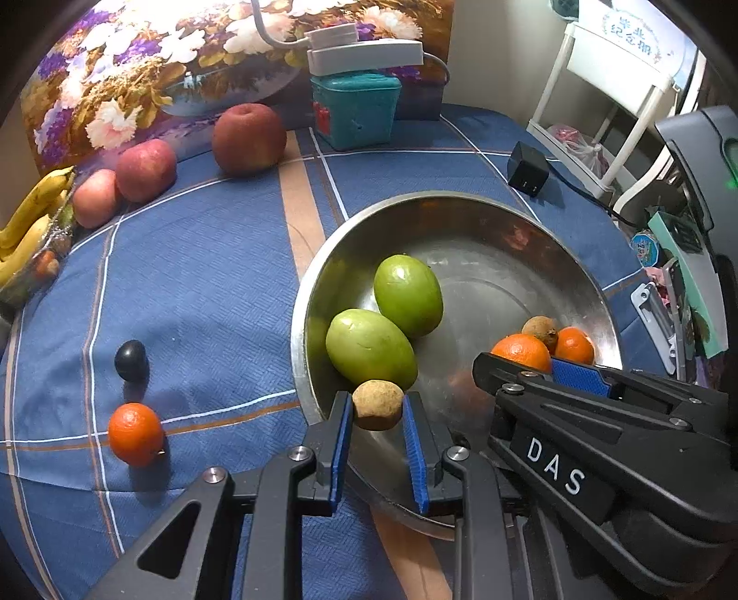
3D distance between the spot at (429, 96) and the spot at (398, 133): 3.4in
closest between the spot at (398, 133) and the spot at (219, 458): the spot at (219, 458)
the spot at (314, 124) observed depth: 11.0in
more distant of the spot at (369, 374) / the spot at (352, 418): the spot at (369, 374)
the spot at (492, 310) depth from viewpoint: 7.5in
